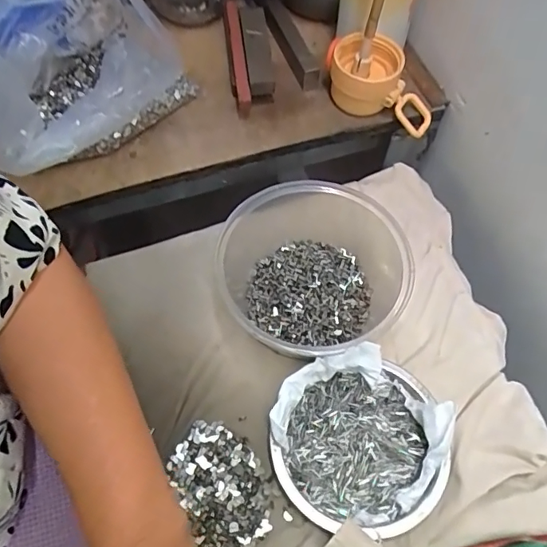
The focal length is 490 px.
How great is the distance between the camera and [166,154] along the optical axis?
45.5 centimetres

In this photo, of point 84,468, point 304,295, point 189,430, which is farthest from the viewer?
point 304,295

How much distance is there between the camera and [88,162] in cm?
45.2

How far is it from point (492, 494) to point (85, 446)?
0.270 m

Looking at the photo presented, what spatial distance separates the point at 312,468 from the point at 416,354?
124mm

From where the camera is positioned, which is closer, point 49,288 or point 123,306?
point 49,288

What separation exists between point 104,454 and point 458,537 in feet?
0.783

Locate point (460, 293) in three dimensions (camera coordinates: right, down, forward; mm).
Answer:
(168, 18, 440)

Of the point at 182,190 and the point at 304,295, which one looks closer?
the point at 304,295

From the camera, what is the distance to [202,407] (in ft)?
1.218

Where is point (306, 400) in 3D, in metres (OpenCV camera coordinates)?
(0.025, 0.095, 0.368)

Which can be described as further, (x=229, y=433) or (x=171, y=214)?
(x=171, y=214)

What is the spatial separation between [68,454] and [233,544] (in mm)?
128

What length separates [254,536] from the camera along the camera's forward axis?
1.088ft

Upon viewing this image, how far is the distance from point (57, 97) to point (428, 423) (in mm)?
425

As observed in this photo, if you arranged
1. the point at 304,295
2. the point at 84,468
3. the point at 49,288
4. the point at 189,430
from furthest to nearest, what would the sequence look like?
1. the point at 304,295
2. the point at 189,430
3. the point at 49,288
4. the point at 84,468

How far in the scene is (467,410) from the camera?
38.1cm

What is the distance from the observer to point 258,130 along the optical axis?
1.551ft

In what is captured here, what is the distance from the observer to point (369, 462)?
35.2 centimetres

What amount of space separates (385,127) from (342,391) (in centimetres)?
26.2

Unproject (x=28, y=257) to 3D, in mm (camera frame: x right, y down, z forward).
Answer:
(-140, -9, 279)

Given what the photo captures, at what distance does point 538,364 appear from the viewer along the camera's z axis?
1.516 feet

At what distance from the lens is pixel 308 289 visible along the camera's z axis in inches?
15.82
